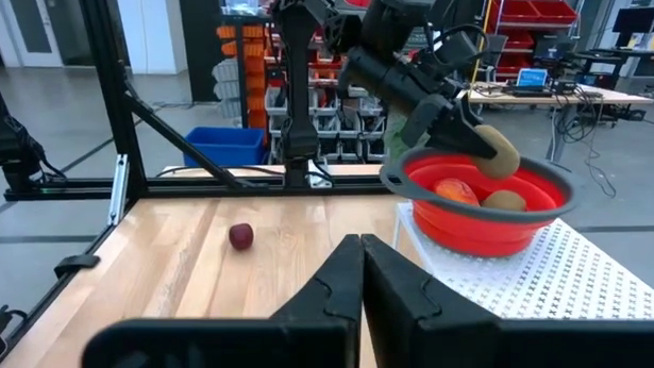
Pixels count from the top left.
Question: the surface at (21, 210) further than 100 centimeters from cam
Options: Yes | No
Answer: Yes

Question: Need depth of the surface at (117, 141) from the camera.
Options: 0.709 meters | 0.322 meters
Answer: 0.709 meters

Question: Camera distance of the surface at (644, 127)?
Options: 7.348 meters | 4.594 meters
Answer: 4.594 meters

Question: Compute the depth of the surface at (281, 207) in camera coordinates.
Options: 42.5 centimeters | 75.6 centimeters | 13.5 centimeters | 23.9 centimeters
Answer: 75.6 centimeters

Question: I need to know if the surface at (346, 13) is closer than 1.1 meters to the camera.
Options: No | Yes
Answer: Yes

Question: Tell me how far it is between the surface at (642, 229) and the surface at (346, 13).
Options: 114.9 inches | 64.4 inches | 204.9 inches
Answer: 114.9 inches

